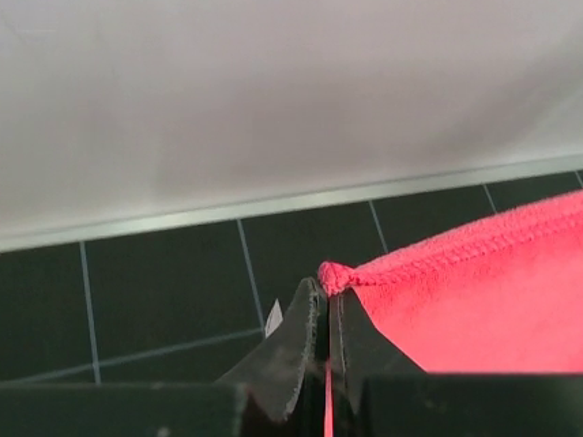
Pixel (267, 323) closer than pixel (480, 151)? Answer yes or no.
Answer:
yes
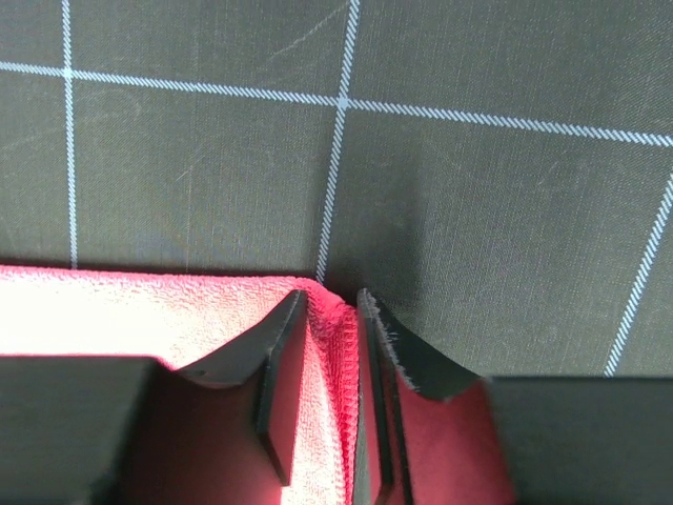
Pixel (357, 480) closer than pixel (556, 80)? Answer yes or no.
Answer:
no
